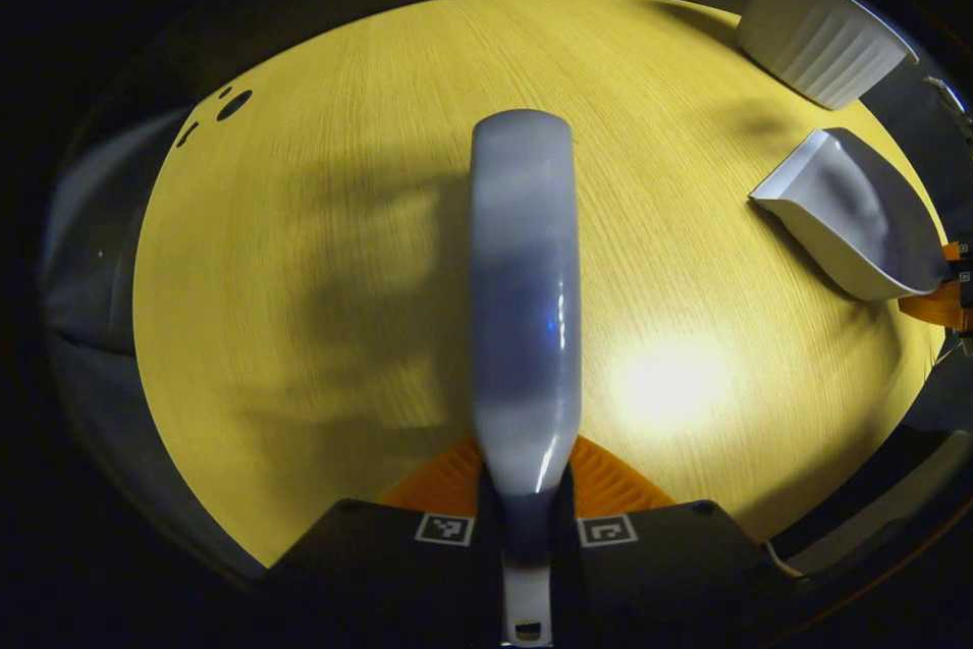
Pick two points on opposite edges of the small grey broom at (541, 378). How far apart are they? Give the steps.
Physical span: about 3.5 cm
Edges: (472, 380), (581, 378)
Span in pixels = sqrt((581 - 472)^2 + (380 - 378)^2) = 109 px
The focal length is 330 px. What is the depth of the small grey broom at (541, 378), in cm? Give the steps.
Depth = focal length * physical span / span in pixels = 330 * 3.5 / 109 = 10.6 cm
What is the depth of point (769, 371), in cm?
14.2
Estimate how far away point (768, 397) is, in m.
0.139
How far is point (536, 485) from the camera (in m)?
0.089
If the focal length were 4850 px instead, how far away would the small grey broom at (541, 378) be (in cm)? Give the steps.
Depth = focal length * physical span / span in pixels = 4850 * 3.5 / 109 = 155.7 cm
